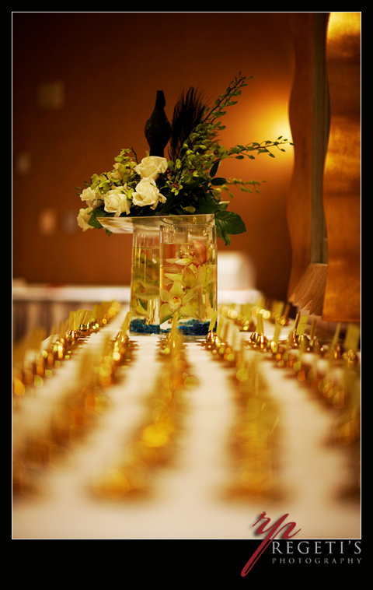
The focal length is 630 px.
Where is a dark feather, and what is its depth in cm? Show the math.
Location: (185, 119)
Opposite edges: (170, 159), (196, 89)
Apparent span = √((196 - 170)² + (159 - 89)²) = 75 px
Physical span ≈ 16.6 cm
Distance from the camera = focal length · physical span / apparent span = 630 · 16.6 / 75 = 139.4 cm
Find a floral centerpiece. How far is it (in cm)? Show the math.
Location: (180, 200)
Opposite edges: (155, 331), (194, 90)
Apparent span = √((194 - 155)² + (331 - 90)²) = 244 px
Physical span ≈ 52.9 cm
Distance from the camera = focal length · physical span / apparent span = 630 · 52.9 / 244 = 136.6 cm
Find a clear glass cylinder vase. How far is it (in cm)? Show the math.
Location: (187, 274)
Opposite edges: (187, 216), (187, 339)
Apparent span = 339 - 216 = 123 px
Physical span ≈ 25.1 cm
Distance from the camera = focal length · physical span / apparent span = 630 · 25.1 / 123 = 128.6 cm
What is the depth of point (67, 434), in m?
0.878
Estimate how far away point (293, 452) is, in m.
0.877
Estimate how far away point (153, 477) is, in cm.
86.5
